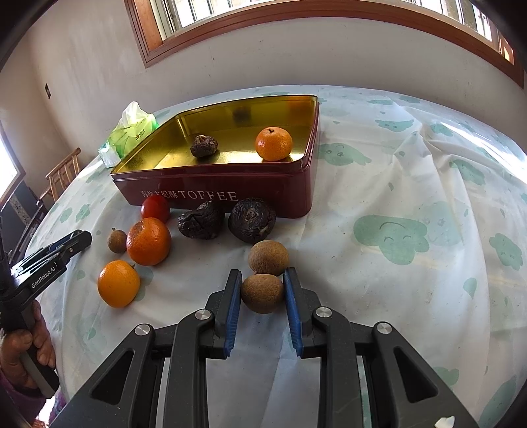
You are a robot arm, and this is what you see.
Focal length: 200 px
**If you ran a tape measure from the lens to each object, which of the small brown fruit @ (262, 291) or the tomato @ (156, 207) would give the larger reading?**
the tomato

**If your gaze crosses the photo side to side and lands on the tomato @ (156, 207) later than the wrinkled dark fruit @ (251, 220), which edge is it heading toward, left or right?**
left

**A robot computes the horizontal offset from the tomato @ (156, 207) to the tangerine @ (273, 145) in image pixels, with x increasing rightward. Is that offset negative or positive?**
positive

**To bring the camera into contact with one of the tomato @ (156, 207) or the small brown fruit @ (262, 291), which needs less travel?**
the small brown fruit

